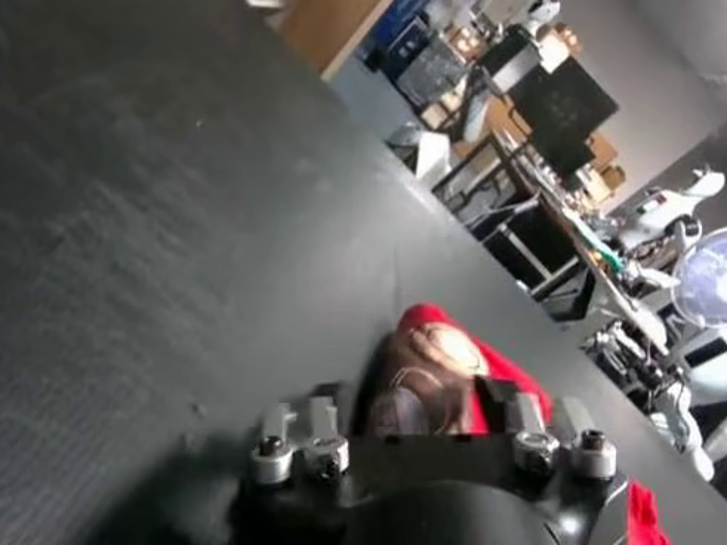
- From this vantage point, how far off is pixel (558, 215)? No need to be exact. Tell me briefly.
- 7 ft from the camera.
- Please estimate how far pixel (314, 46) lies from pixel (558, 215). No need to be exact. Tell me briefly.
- About 5 ft apart.
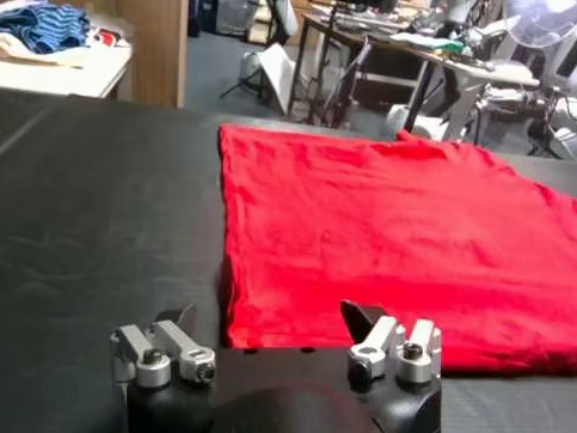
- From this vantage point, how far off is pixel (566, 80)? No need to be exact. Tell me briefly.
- 6 ft from the camera.
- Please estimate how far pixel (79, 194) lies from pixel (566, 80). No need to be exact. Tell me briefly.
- About 7 ft apart.
